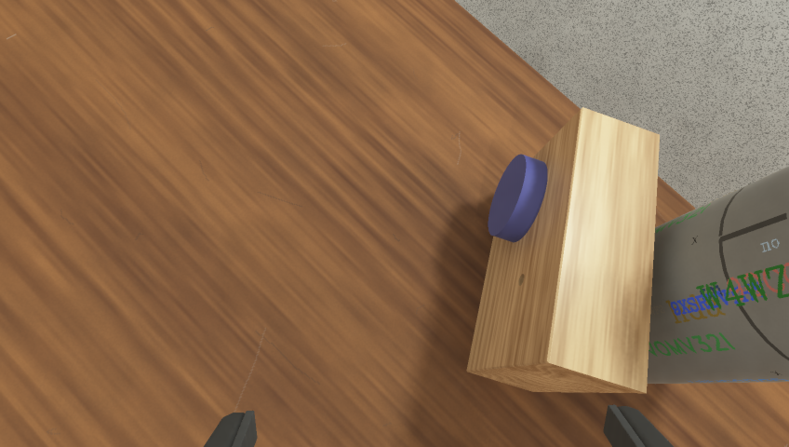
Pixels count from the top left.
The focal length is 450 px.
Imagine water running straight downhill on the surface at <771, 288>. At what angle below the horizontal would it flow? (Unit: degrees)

about 90 degrees

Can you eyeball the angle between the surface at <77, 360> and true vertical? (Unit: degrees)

about 90 degrees

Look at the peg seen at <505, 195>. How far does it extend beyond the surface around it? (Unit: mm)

about 9 mm

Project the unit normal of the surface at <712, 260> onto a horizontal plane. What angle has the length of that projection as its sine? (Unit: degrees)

about 90 degrees

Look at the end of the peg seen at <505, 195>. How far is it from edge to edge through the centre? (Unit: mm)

about 36 mm

